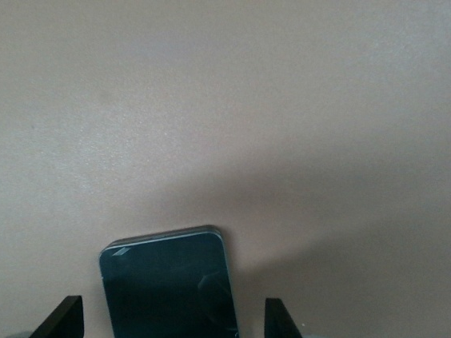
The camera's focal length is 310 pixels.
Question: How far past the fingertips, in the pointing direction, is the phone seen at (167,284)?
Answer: 11 mm

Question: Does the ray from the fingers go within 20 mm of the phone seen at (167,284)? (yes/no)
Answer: Yes

